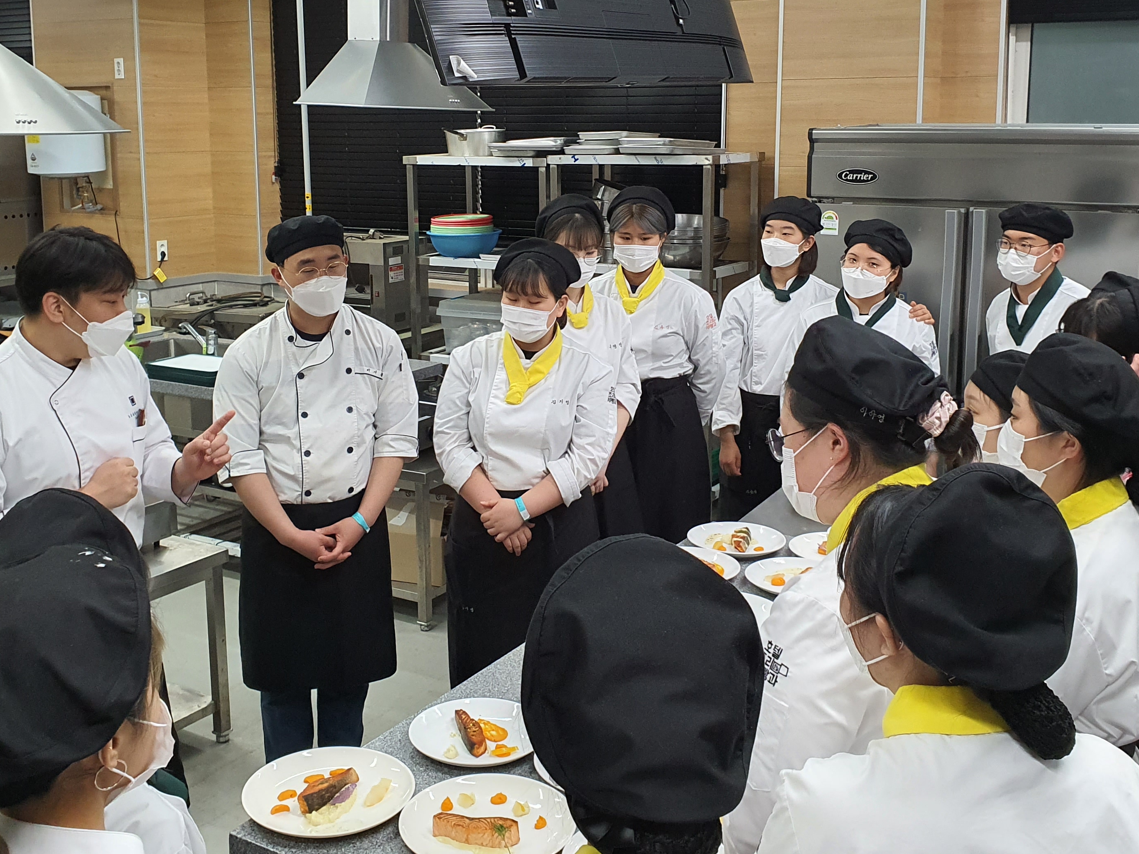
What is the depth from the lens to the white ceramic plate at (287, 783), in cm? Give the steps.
Opposite edges: (241, 793), (414, 791)
Actual span across the view ≈ 28.4 cm
Apparent span = √((414 − 241)² + (793 − 791)²) = 173 px
Focal length ≈ 1240 px
Depth = focal length × actual span / apparent span = 1240 × 28.4 / 173 = 203.6 cm
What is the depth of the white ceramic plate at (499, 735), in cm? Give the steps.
Opposite edges: (408, 733), (528, 734)
Actual span across the view ≈ 22.1 cm
Apparent span = √((528 − 408)² + (734 − 733)²) = 120 px
Depth = focal length × actual span / apparent span = 1240 × 22.1 / 120 = 228.4 cm
